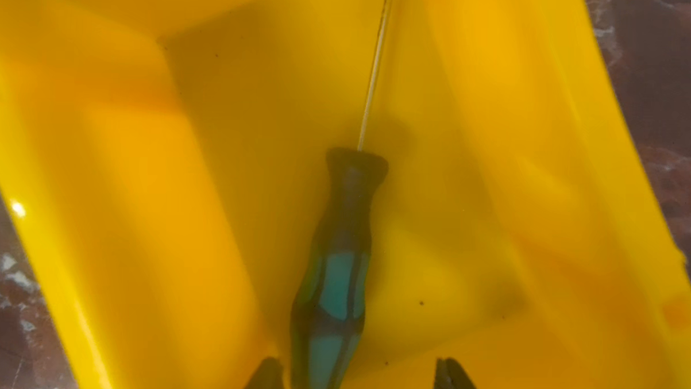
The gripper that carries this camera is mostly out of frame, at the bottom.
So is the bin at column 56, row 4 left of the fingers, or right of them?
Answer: left
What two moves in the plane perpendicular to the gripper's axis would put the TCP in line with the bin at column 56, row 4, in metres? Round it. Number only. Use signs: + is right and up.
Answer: [-0.08, 0.08]
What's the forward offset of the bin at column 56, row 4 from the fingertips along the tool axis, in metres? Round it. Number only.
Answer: 0.04
